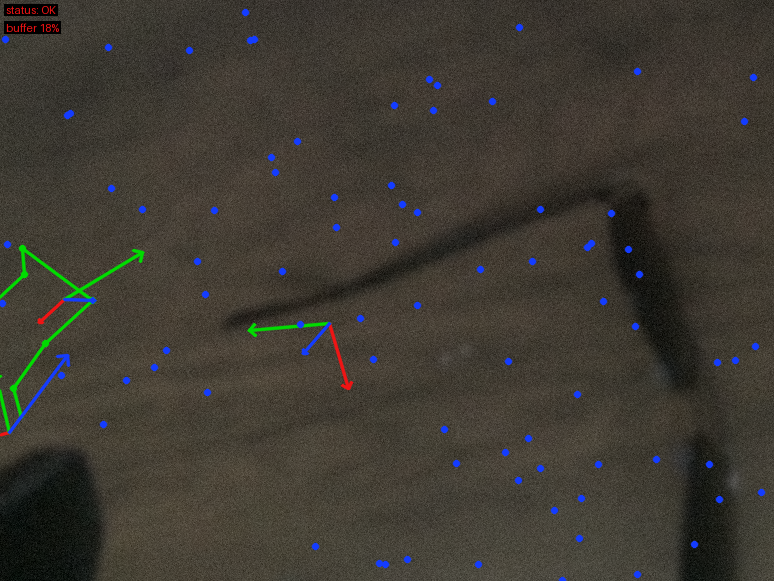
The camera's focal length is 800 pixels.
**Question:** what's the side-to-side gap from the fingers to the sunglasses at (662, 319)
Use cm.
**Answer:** 5.7 cm to the right

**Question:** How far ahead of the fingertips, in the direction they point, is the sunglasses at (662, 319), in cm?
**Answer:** 12.2 cm

